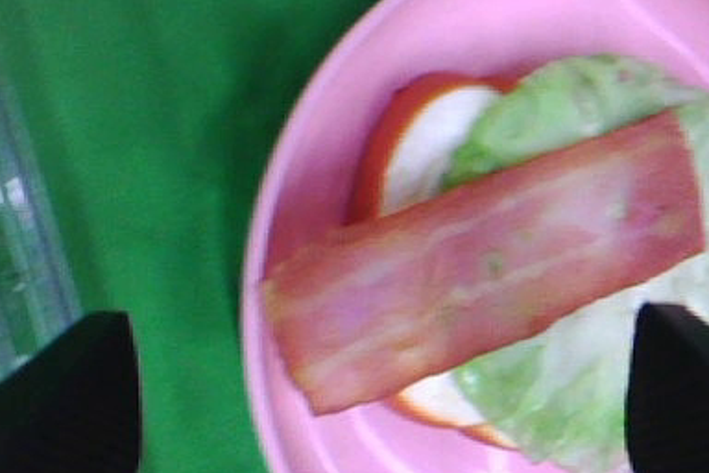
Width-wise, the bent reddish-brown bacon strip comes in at 1.7 inches.
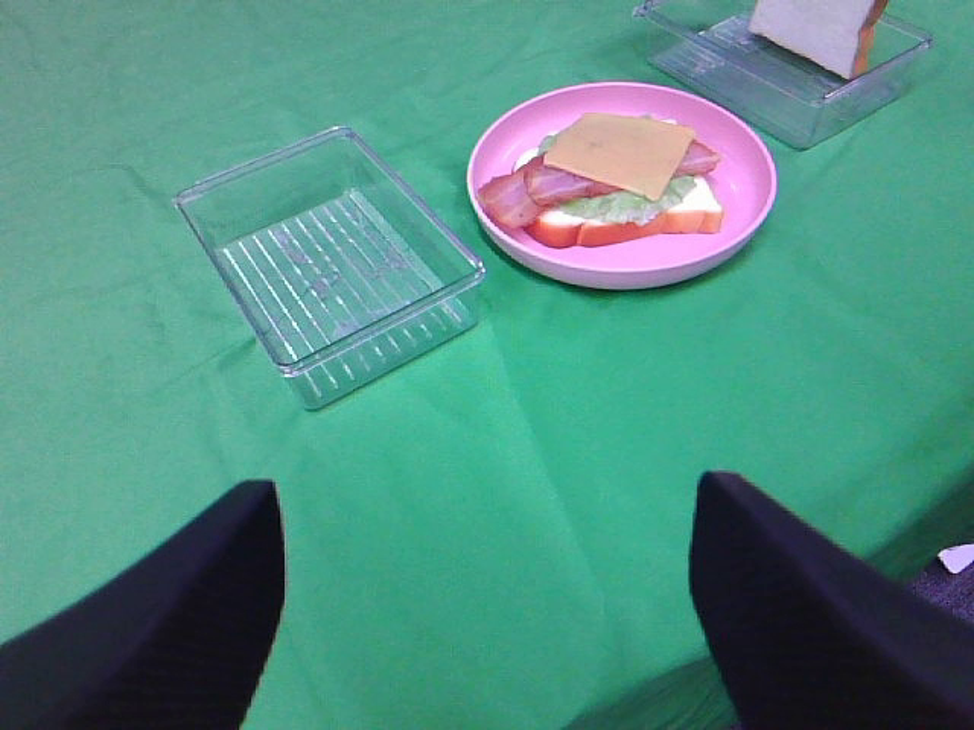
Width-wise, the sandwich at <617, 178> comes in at 6.2 inches.
